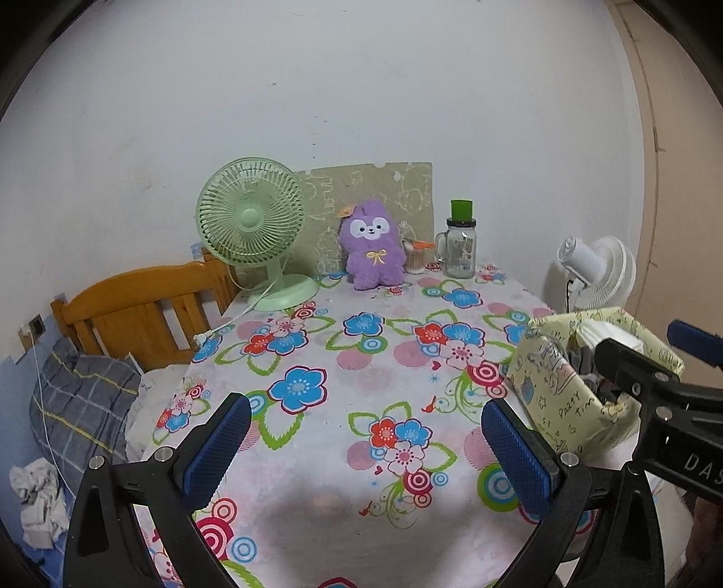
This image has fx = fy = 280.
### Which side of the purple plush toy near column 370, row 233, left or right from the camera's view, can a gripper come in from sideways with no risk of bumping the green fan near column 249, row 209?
right

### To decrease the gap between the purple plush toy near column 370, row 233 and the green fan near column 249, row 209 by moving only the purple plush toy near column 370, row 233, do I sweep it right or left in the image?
left

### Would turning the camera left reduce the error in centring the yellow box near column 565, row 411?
no

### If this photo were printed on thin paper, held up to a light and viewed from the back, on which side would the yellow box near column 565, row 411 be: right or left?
left

